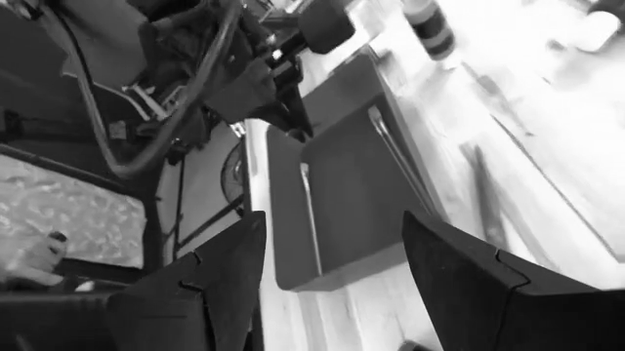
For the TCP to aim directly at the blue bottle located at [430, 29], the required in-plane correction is 11.4 centimeters to the right and 8.0 centimeters up.
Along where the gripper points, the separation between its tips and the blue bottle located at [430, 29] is 26.8 centimeters.
